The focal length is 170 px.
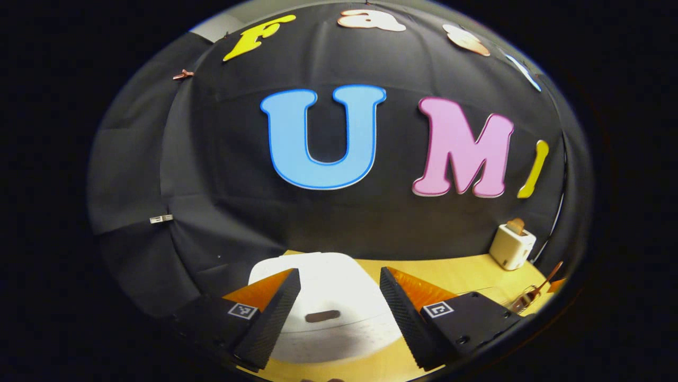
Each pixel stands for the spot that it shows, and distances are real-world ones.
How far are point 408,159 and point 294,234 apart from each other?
0.469 metres

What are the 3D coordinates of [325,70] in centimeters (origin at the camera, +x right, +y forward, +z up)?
(-3.7, 33.6, 37.9)

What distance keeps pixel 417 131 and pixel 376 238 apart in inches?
15.59

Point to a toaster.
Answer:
(511,245)

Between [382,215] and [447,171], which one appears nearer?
[447,171]

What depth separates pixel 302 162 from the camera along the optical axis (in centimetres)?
43.9

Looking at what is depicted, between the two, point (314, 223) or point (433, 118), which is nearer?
point (433, 118)

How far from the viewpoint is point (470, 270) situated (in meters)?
0.461

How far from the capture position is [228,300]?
0.067m

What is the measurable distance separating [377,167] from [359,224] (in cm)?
21.0

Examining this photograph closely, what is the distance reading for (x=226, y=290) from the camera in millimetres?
529

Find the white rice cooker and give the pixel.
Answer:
[328,297]

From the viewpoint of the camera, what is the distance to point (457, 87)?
0.944ft

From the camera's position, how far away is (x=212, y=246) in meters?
0.530

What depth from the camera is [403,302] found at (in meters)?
0.080

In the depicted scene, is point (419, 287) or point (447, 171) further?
point (447, 171)

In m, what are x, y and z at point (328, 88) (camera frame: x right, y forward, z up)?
(-0.029, 0.357, 0.311)

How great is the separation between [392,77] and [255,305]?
0.520 metres

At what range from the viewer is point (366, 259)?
604mm
